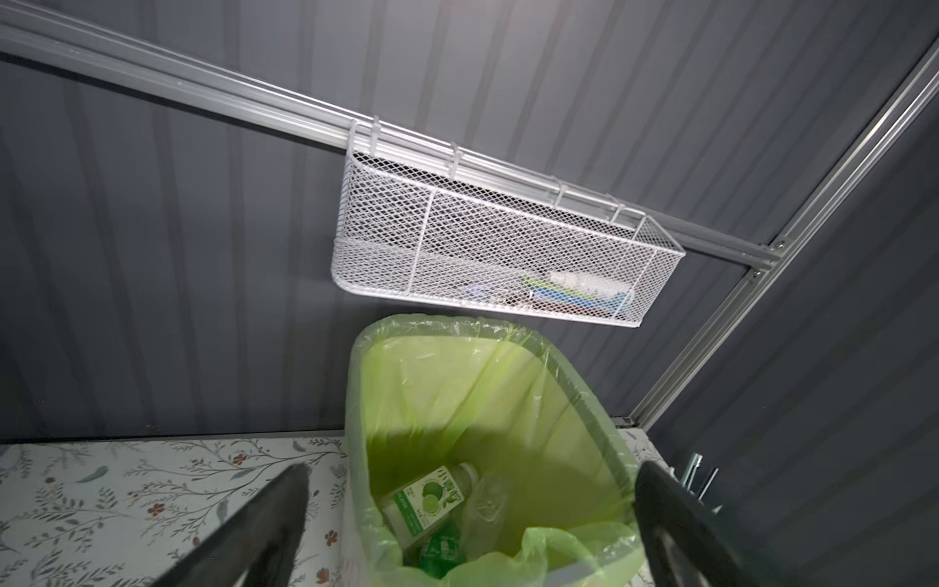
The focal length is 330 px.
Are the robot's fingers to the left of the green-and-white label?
No
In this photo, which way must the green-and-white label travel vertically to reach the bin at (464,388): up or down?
Up
